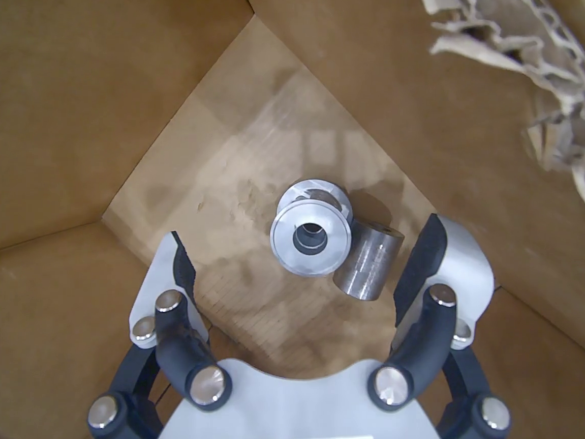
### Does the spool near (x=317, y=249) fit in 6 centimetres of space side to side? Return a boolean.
true

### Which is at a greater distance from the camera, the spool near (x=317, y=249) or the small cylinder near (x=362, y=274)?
The small cylinder is more distant.

